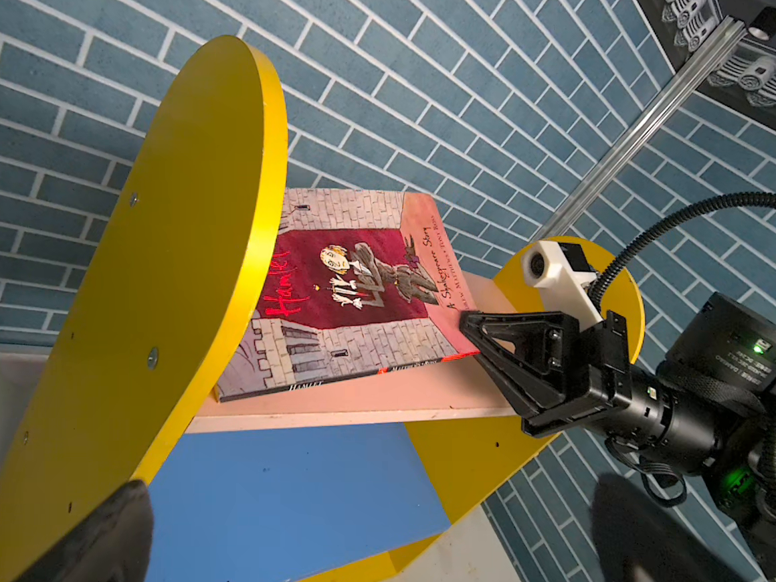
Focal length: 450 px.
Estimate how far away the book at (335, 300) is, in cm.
30.2
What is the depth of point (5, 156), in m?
0.480
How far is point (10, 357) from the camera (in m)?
0.601
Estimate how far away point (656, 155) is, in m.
0.890
